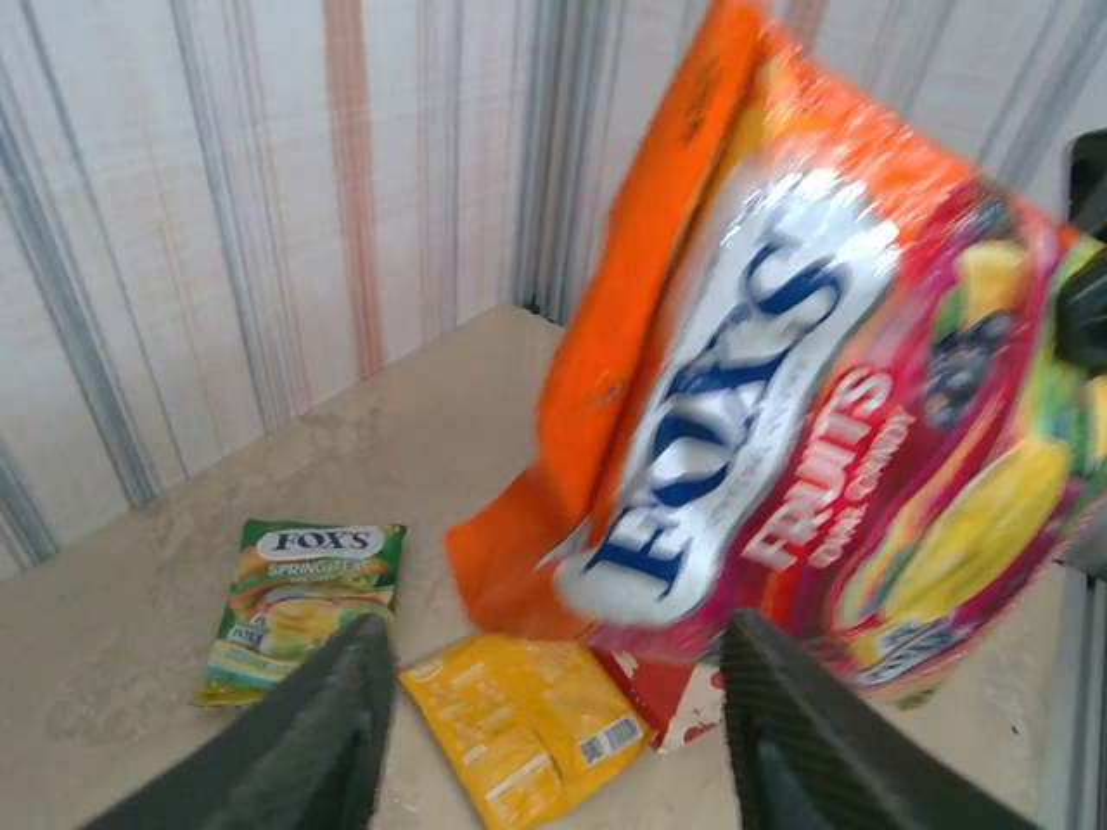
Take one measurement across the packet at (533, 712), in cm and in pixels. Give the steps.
True span ≈ 12.3 cm
Edge pixels: (450, 762), (602, 672)
Span in the image = √((602 - 450)² + (762 - 672)²) = 177 px
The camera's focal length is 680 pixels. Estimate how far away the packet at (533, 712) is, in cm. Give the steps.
Distance = focal length · true span / span in the image = 680 · 12.3 / 177 = 47.3 cm
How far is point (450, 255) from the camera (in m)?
0.801
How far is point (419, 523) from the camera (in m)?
0.613
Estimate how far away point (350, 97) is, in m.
0.594
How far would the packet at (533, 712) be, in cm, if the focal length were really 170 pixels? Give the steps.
Distance = focal length · true span / span in the image = 170 · 12.3 / 177 = 11.8 cm
